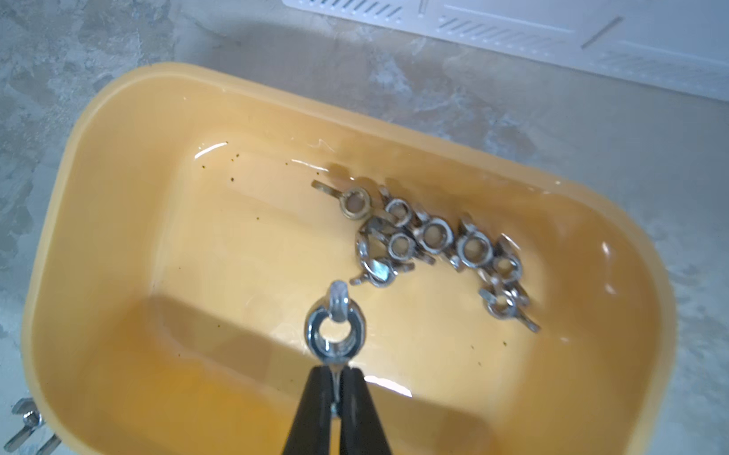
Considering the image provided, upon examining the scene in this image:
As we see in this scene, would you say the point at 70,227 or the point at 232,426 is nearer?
the point at 70,227

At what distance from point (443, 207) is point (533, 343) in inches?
3.28

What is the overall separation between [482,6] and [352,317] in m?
0.145

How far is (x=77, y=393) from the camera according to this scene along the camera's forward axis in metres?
0.131

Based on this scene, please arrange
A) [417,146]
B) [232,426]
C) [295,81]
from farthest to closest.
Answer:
[295,81] > [232,426] > [417,146]

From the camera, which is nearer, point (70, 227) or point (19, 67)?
point (70, 227)

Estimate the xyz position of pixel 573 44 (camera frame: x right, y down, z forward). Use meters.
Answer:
(0.102, -0.085, 0.156)

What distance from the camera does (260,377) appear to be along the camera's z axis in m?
0.183

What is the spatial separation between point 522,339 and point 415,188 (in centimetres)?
9.8

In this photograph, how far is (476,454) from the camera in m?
0.179

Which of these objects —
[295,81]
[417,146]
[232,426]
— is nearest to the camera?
[417,146]

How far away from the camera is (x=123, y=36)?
0.593 feet

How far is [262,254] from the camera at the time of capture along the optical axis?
181 mm

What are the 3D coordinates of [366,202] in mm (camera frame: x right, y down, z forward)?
(0, -14, 170)

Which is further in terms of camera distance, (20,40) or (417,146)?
(20,40)

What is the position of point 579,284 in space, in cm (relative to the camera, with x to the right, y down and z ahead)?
(9.9, 2.4, 15.2)

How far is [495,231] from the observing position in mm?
174

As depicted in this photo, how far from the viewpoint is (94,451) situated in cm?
12.1

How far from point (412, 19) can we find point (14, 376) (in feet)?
1.130

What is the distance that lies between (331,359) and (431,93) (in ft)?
0.478

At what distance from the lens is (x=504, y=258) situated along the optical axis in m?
0.174

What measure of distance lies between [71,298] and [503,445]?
23.1 centimetres

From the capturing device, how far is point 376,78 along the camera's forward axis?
0.178 metres
